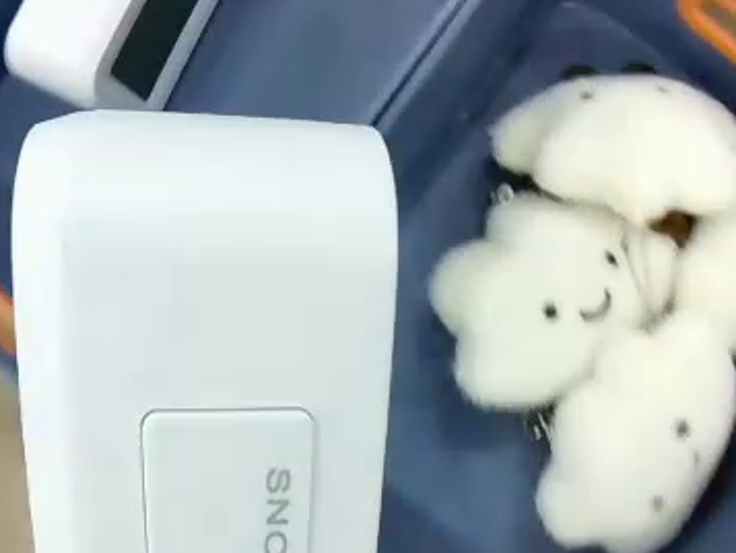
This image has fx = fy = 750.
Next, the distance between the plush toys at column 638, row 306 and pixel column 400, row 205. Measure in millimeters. 109 mm
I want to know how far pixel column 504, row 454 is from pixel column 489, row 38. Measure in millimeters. 173 mm
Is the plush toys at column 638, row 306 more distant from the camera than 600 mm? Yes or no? no
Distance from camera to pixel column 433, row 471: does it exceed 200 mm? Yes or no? yes
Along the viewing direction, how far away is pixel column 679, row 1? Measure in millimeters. 271 mm
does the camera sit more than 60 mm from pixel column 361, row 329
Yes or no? yes
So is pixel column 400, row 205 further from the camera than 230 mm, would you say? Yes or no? yes
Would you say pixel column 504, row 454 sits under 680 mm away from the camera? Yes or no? yes
